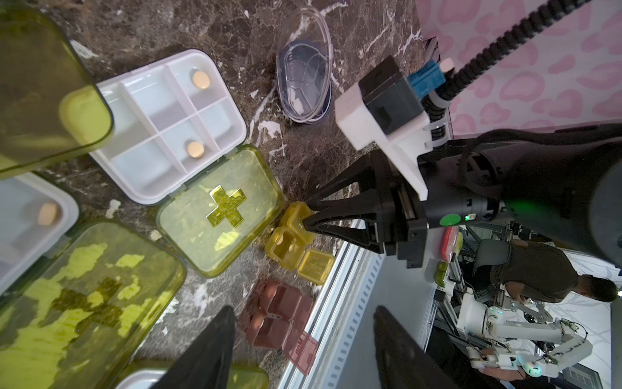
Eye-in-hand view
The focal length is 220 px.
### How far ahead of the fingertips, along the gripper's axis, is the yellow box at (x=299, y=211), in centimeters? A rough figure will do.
13

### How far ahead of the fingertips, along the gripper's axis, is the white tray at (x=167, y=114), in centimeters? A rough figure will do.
8

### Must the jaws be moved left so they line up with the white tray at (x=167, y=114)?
yes

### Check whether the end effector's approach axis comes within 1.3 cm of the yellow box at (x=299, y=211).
no

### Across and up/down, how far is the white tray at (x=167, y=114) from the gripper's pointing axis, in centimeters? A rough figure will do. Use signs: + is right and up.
(-9, 7)

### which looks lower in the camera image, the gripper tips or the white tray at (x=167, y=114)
the gripper tips

